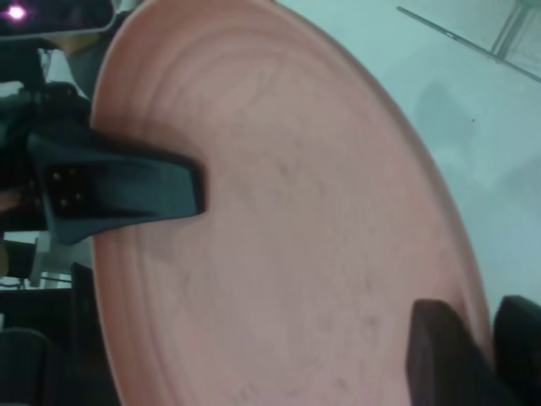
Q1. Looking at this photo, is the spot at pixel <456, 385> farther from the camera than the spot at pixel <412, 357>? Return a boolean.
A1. False

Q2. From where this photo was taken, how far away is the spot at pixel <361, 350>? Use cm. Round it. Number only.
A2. 14

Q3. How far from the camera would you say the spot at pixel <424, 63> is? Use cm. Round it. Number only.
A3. 42

